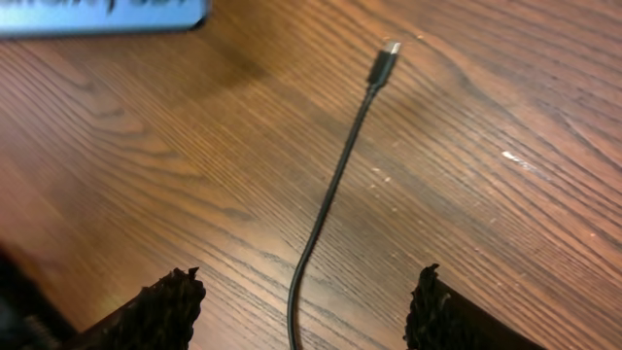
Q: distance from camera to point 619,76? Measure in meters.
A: 0.161 meters.
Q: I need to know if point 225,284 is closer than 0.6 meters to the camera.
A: Yep.
